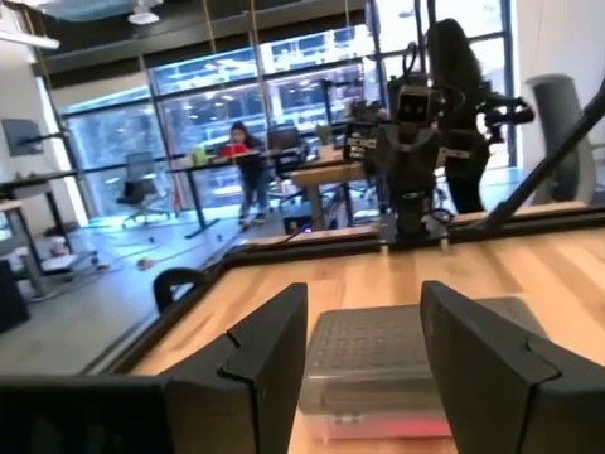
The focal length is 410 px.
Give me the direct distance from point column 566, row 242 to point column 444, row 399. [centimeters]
68.0 centimeters.
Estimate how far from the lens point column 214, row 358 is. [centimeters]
6.6 centimeters.
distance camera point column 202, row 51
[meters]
4.474 meters.
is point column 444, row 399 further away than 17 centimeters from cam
Nope.
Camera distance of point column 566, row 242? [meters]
0.637 meters.
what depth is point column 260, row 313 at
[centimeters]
8.5 centimeters.
